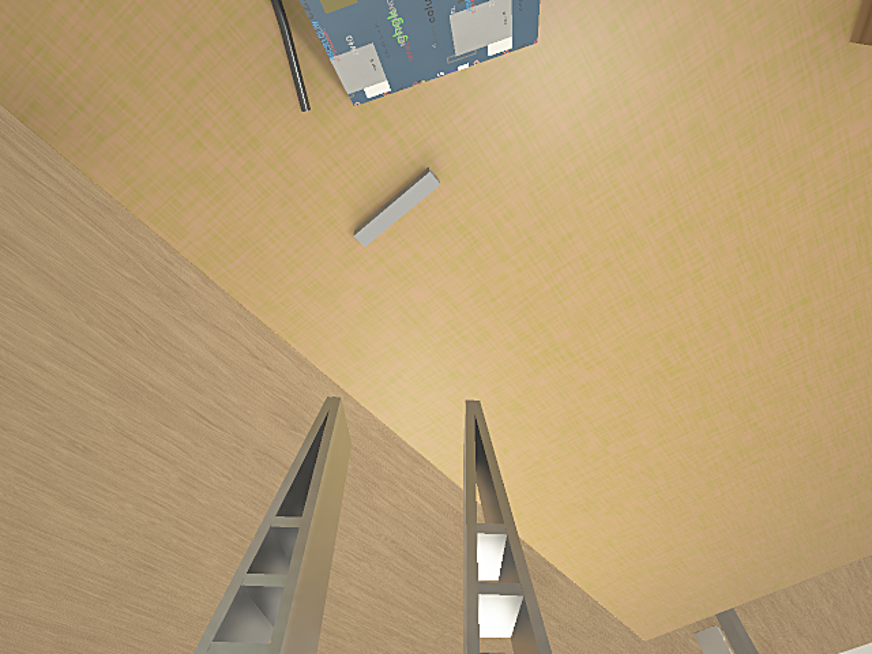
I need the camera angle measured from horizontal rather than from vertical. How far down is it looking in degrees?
54°
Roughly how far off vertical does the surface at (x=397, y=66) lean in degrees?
47°
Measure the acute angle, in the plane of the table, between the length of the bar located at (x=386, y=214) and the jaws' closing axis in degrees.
39°
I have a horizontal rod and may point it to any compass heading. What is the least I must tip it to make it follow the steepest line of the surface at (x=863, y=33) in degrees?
90°
